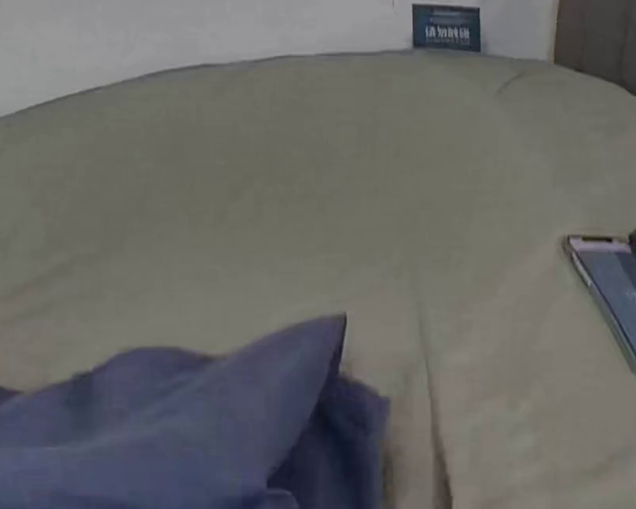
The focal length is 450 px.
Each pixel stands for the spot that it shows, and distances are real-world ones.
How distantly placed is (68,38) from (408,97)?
3.128 ft

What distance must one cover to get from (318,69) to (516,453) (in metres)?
0.824

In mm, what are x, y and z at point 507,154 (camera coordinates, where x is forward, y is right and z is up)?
(479, 214, 119)

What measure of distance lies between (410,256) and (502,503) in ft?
0.642

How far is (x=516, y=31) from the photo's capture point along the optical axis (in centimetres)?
106.5

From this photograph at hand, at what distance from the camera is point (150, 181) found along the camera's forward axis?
476 mm

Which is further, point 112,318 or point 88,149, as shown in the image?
point 88,149

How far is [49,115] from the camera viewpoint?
89.8cm

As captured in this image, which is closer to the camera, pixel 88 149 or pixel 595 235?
pixel 595 235

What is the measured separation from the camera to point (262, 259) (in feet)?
1.132

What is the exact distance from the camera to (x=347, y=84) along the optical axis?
739 mm

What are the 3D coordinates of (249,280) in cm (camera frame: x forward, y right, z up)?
(32.5, -5.0, -1.8)

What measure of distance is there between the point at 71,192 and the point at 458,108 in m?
0.521

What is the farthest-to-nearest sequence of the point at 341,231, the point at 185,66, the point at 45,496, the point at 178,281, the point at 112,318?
the point at 185,66
the point at 341,231
the point at 178,281
the point at 112,318
the point at 45,496

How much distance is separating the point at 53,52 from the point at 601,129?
1.279m

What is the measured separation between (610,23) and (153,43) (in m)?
1.062

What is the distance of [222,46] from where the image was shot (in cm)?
108.7

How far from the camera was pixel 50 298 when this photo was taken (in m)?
0.324

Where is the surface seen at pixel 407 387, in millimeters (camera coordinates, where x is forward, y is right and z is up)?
(243, 52, -74)

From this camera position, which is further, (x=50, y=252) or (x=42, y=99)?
(x=42, y=99)

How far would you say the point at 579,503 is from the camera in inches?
6.99

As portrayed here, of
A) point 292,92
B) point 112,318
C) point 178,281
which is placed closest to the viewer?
point 112,318

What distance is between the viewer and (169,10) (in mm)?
1021
